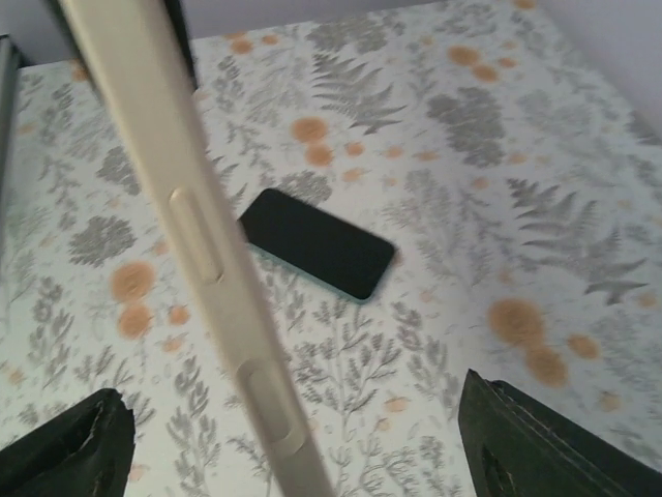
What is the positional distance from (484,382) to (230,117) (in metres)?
0.474

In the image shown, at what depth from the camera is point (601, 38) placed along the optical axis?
577 millimetres

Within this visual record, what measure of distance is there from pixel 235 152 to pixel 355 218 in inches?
6.01

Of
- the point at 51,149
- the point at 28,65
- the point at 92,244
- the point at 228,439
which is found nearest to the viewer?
the point at 228,439

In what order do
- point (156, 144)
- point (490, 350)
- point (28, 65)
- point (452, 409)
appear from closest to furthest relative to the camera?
point (156, 144)
point (452, 409)
point (490, 350)
point (28, 65)

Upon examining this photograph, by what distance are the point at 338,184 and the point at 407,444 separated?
0.828 feet

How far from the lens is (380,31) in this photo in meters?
0.604

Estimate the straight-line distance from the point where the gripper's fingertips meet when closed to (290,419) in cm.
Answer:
0.5

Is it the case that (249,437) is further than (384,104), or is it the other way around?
(384,104)

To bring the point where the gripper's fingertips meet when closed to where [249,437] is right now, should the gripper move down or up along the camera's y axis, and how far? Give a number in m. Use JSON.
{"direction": "down", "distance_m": 0.108}

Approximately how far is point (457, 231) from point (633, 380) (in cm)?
18.5

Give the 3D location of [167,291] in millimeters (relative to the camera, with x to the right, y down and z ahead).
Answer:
(-147, 38, 388)

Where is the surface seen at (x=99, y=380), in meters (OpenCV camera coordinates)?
(-0.188, 0.107, 0.344)

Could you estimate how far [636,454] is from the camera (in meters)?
0.342

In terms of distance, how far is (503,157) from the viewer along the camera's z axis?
493mm

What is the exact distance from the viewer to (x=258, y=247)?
41.1 centimetres

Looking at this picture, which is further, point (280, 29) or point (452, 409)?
point (280, 29)

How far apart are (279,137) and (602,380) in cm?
37.9

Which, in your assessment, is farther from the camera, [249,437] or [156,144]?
[249,437]

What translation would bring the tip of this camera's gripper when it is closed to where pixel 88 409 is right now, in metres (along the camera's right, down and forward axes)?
(-0.039, -0.005, -0.018)

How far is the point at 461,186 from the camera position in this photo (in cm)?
47.0

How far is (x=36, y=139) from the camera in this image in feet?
1.559

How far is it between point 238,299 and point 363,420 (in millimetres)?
287

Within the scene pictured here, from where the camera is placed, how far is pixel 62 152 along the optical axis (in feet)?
1.533

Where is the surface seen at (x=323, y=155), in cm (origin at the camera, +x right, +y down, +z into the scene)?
(-0.9, -10.0, 48.2)

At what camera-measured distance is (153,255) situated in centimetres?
40.7

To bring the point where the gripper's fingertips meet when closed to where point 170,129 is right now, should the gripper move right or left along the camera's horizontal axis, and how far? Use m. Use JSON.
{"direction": "left", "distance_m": 0.024}
